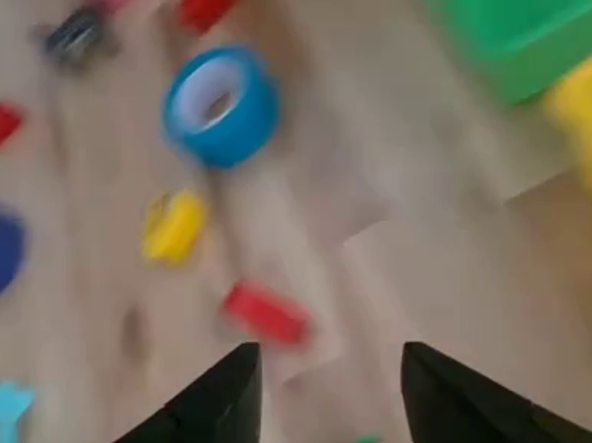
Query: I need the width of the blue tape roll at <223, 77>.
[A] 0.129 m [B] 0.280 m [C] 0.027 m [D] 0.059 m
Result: D
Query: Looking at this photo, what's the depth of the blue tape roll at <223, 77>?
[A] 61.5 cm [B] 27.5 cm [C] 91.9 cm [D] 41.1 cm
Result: B
